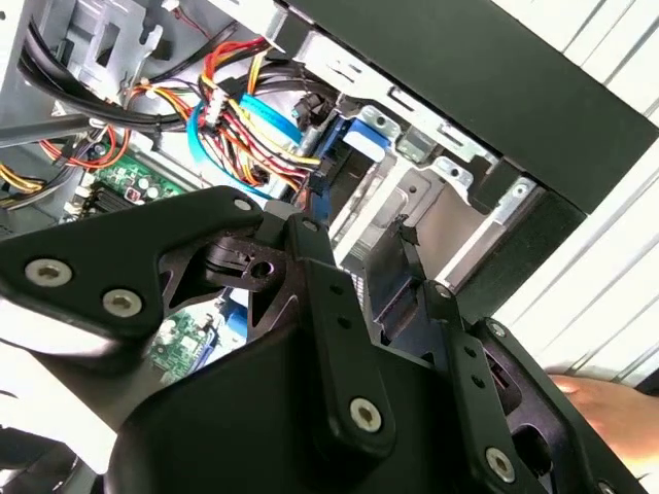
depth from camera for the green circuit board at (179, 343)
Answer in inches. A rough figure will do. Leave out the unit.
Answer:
15
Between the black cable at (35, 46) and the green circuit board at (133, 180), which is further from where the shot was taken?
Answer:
green circuit board
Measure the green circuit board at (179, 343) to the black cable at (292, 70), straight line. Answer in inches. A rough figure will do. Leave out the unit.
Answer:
11
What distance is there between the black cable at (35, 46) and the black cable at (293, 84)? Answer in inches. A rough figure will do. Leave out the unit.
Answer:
5
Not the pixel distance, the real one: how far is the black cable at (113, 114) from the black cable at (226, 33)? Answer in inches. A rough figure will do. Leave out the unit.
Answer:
4
